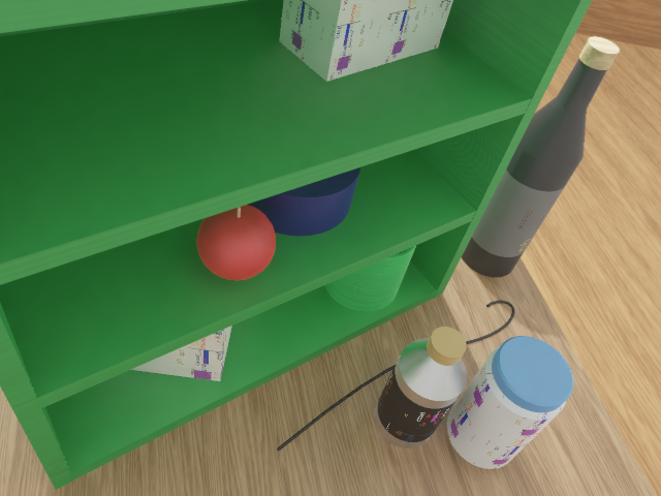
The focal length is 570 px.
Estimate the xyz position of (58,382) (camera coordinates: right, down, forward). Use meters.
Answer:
(-0.184, 0.091, 0.392)

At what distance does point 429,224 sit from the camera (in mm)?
555

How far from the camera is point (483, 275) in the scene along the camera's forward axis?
28.69 inches

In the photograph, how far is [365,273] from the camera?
0.592m

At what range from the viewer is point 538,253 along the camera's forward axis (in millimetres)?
2145

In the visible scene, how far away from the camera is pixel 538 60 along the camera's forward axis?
1.525 ft

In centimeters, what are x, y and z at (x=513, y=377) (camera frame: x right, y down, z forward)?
(15.1, 10.7, 47.3)

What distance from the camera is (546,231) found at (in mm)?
2234

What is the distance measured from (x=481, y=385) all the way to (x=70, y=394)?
1.076 feet

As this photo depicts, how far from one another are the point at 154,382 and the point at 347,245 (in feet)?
0.738

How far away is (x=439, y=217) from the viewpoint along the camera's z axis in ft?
1.853

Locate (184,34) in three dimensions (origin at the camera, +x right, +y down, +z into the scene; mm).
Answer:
(-116, -169, 458)

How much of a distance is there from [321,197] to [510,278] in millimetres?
352

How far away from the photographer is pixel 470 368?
0.632 meters

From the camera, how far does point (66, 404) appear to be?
1.701ft

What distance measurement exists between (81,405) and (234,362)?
14.3 centimetres

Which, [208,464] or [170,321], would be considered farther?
[208,464]

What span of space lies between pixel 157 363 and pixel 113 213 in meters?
0.253

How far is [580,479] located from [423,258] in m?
0.280
